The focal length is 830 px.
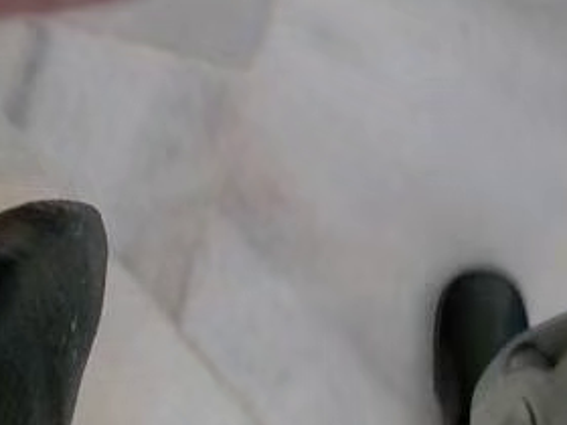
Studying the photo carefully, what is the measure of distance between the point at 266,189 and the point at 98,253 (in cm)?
56.9

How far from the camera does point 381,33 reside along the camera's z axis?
65.9cm

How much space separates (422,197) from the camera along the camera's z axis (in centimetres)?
64.9

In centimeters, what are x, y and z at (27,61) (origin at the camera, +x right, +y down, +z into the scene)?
(-22.3, -13.2, 71.4)

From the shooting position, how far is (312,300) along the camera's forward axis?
65.9cm

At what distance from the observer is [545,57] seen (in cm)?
63.5

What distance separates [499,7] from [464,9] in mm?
27

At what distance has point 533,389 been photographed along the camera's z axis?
27.2 centimetres

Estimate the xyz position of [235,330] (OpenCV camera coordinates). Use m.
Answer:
(-0.038, 0.094, 0.668)

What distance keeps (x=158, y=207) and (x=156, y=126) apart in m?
0.07

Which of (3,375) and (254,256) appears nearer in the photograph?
(3,375)

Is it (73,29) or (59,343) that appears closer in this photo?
(59,343)

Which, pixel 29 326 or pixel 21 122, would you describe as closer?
pixel 29 326

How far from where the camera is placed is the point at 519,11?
63.9 cm

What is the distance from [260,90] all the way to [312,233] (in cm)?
12.6

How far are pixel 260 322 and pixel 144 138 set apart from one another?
0.18 meters

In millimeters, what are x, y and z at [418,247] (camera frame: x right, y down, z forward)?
(106, 27, 647)

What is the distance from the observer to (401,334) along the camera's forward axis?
64.5cm

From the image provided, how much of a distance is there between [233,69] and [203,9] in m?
0.06

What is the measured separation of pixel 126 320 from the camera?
685mm

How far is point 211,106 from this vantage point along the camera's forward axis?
0.68m
